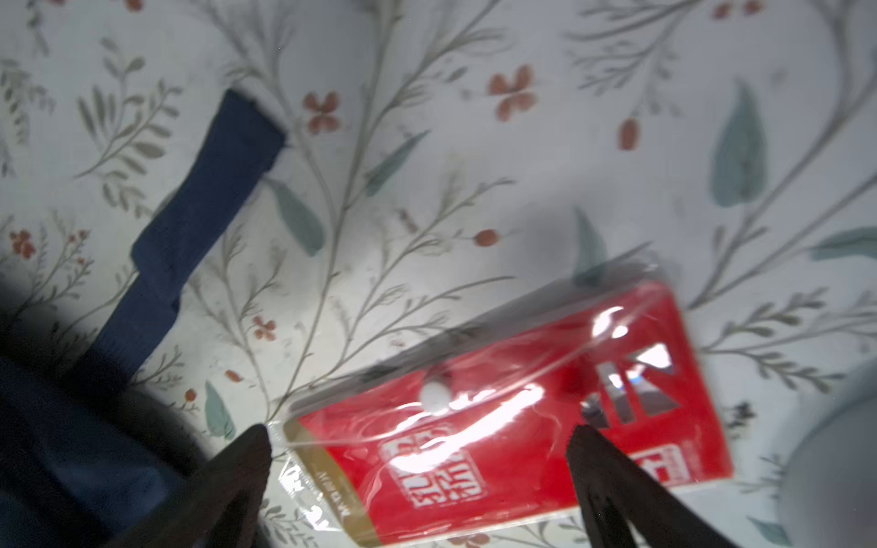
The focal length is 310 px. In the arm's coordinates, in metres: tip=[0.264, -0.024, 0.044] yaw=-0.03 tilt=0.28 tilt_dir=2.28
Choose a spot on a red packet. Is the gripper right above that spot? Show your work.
Red packet: pixel (415, 474)
Going straight down, the gripper lands at: (431, 390)
Offset right in the image: about -0.007 m
Offset up in the image: about -0.040 m
Image right, in the arm's axes = (cos(yaw), sin(yaw)) = (cos(-0.03), sin(-0.03)) = (1.000, -0.030)
Image up, in the arm's axes = (-sin(yaw), cos(yaw)) = (0.030, 1.000)
Move = offset right * image right + offset up * image up = -0.007 * (1.000, -0.030) + (-0.040) * (0.030, 1.000) = (-0.008, -0.040) m
Target = tip + move = (0.264, -0.024) + (-0.008, -0.040) = (0.256, -0.064) m
Distance to move = sqrt((-0.008)^2 + (-0.040)^2) = 0.041 m
Lined up (within 0.02 m)? 0.041 >= 0.02, so no
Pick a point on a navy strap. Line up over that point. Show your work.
Navy strap: pixel (245, 141)
Going straight down, the gripper lands at: (431, 390)
Offset right in the image: about -0.069 m
Offset up in the image: about 0.084 m
Image right, in the arm's axes = (cos(yaw), sin(yaw)) = (cos(-0.03), sin(-0.03)) = (1.000, -0.030)
Image up, in the arm's axes = (-sin(yaw), cos(yaw)) = (0.030, 1.000)
Move = offset right * image right + offset up * image up = -0.069 * (1.000, -0.030) + 0.084 * (0.030, 1.000) = (-0.066, 0.086) m
Target = tip + move = (0.264, -0.024) + (-0.066, 0.086) = (0.198, 0.062) m
Distance to move = sqrt((-0.066)^2 + 0.086^2) = 0.108 m
Lined up to begin with (within 0.02 m)? 0.108 >= 0.02, so no
